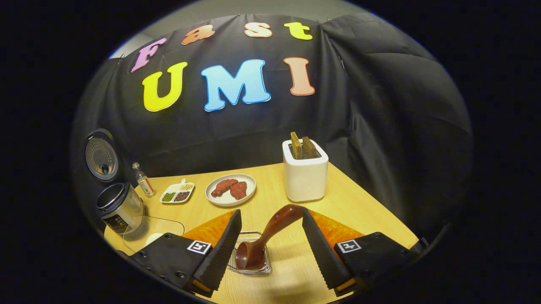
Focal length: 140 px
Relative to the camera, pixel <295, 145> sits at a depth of 36.0 cm.
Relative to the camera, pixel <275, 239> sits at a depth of 27.2 cm.
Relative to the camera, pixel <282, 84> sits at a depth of 69.0 cm.
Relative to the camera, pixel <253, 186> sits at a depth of 48.6 cm.
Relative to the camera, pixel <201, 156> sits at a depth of 71.8 cm.
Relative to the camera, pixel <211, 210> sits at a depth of 38.9 cm.
